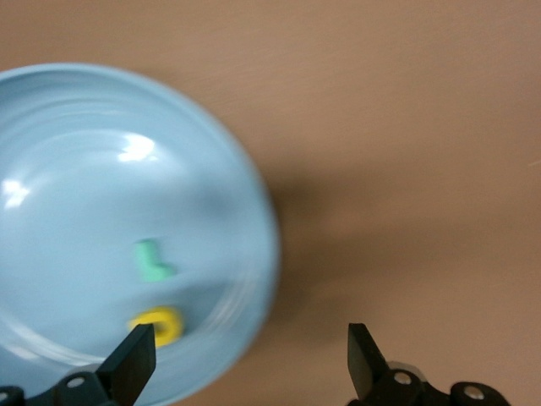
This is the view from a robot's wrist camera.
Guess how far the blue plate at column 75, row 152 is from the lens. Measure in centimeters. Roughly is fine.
18 cm
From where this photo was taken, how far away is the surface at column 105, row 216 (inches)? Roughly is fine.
7 in
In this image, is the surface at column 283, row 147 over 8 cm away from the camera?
yes
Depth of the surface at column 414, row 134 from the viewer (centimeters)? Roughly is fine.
20 cm
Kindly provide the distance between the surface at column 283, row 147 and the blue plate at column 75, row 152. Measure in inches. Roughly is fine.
5 in
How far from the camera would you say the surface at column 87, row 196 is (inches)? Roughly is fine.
7 in
